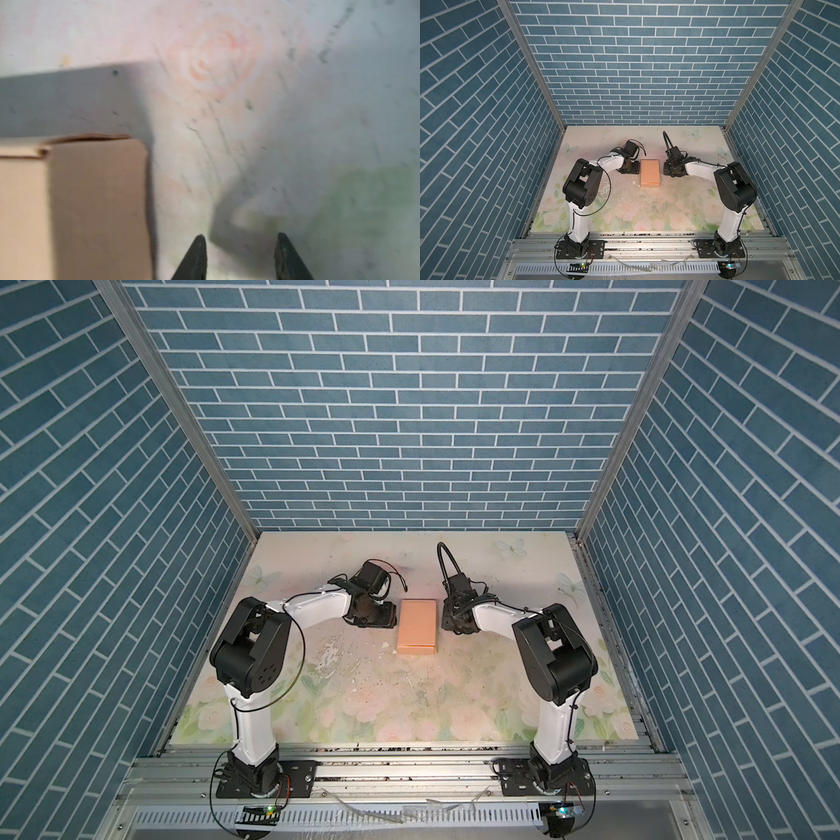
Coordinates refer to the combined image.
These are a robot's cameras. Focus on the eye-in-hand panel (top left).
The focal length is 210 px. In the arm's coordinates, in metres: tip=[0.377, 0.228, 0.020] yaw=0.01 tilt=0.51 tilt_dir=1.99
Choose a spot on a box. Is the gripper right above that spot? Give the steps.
Box: pixel (35, 222)
Spot straight below the gripper: (238, 238)
Error right in the image: about -0.057 m
Error up in the image: about 0.023 m
Image right, in the arm's axes = (cos(yaw), sin(yaw)) = (cos(0.01), sin(0.01)) = (1.000, 0.010)
Image up, in the arm's axes = (-sin(yaw), cos(yaw)) = (-0.010, 1.000)
Move = error right * image right + error up * image up = -0.057 * (1.000, 0.010) + 0.023 * (-0.010, 1.000) = (-0.057, 0.022) m
Goal = tip + move = (0.377, 0.228) + (-0.057, 0.022) = (0.320, 0.250) m
Distance to move = sqrt((-0.057)^2 + 0.022^2) = 0.061 m
Lined up (within 0.02 m)? 0.061 >= 0.02, so no
